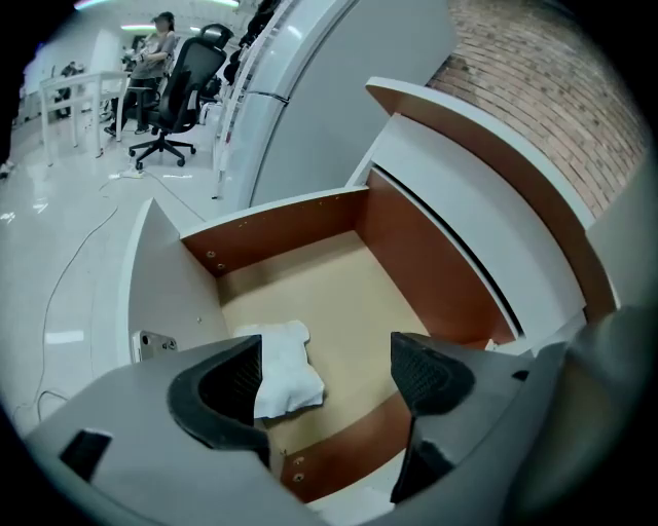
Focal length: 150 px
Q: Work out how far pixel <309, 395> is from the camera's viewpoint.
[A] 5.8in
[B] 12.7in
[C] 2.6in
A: [A]
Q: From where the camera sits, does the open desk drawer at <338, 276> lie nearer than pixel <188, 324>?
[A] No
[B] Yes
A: [A]
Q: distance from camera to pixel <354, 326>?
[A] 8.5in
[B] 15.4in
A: [A]
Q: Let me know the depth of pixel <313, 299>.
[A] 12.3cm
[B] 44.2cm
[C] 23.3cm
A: [C]
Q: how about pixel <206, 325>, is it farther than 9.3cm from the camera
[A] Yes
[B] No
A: [A]
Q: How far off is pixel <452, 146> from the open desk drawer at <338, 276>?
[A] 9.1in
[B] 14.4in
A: [A]
